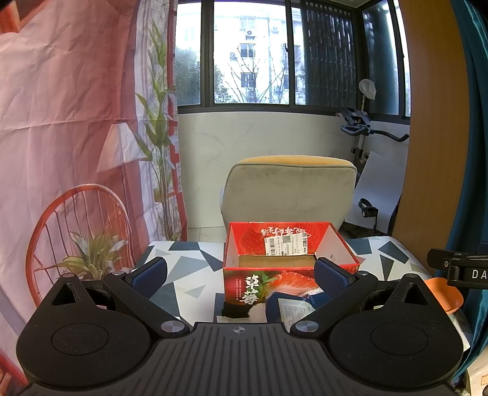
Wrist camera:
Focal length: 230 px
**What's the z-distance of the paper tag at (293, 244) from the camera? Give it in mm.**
677 mm, roughly.

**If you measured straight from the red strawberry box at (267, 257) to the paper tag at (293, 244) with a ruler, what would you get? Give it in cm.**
Best guess: 9.2 cm.

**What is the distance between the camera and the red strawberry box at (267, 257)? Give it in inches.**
It's about 27.0 in away.

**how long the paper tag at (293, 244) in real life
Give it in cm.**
That's around 13.1 cm.

